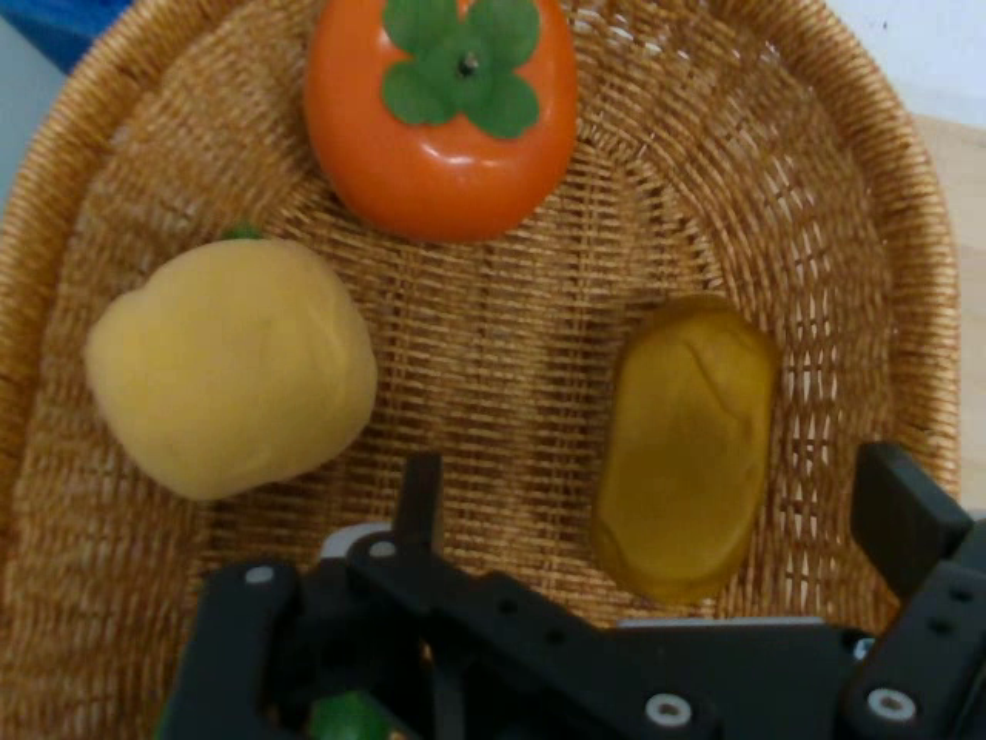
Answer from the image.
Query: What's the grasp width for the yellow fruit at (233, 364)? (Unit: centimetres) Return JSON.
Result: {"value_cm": 7.6}
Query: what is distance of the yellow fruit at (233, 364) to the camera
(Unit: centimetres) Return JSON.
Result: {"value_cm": 25.1}
